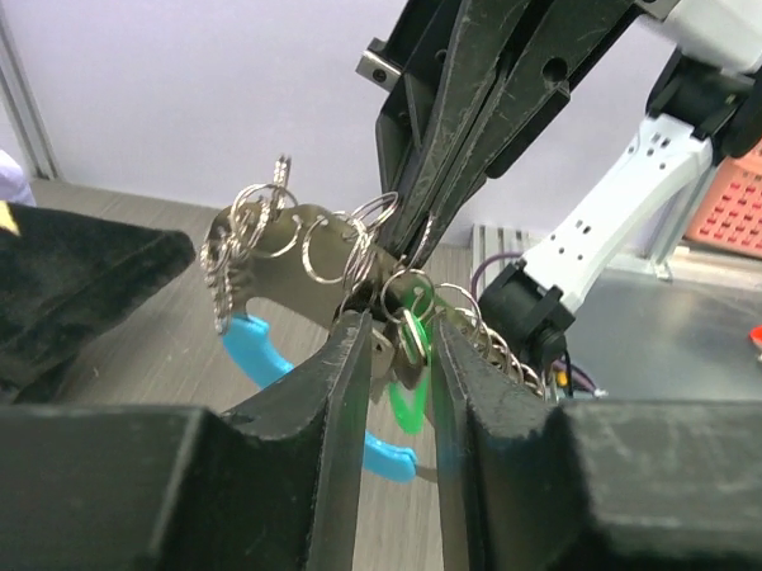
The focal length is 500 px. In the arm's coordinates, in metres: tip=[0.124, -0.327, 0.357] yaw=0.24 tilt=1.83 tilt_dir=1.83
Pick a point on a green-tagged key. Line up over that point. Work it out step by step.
Green-tagged key: at (415, 331)
Where the gripper would land: (395, 351)
Offset right in the picture: about 0.005 m
Offset up in the picture: about 0.004 m
Picture right, in the arm's axes = (cos(yaw), sin(yaw)) = (cos(0.24), sin(0.24)) = (0.971, 0.238)
Picture up, in the arm's axes = (-sin(yaw), cos(yaw)) = (-0.238, 0.971)
Move = offset right * picture right + offset up * picture up = 0.005 * (0.971, 0.238) + 0.004 * (-0.238, 0.971) = (0.004, 0.005) m
New position = tip + move = (0.124, -0.327) + (0.004, 0.005) = (0.128, -0.322) m
Length of the move = sqrt(0.004^2 + 0.005^2) = 0.006 m
Lined up already (within 0.02 m)? 0.006 < 0.02, so yes
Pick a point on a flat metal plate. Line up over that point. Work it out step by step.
Flat metal plate: at (311, 248)
Where the gripper would land: (395, 351)
Offset right in the picture: about -0.029 m
Offset up in the picture: about 0.016 m
Picture right, in the arm's axes = (cos(yaw), sin(yaw)) = (cos(0.24), sin(0.24)) = (0.971, 0.238)
Picture up, in the arm's axes = (-sin(yaw), cos(yaw)) = (-0.238, 0.971)
Move = offset right * picture right + offset up * picture up = -0.029 * (0.971, 0.238) + 0.016 * (-0.238, 0.971) = (-0.032, 0.009) m
New position = tip + move = (0.124, -0.327) + (-0.032, 0.009) = (0.092, -0.318) m
Length of the move = sqrt((-0.032)^2 + 0.009^2) = 0.033 m
Lined up already (within 0.02 m)? 0.033 >= 0.02, so no
